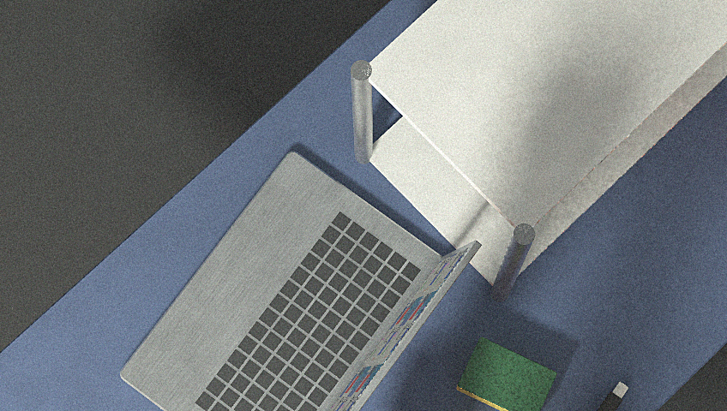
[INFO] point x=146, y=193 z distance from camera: 262 cm
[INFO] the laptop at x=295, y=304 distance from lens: 193 cm
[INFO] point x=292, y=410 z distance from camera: 191 cm
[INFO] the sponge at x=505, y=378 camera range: 189 cm
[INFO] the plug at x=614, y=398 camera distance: 191 cm
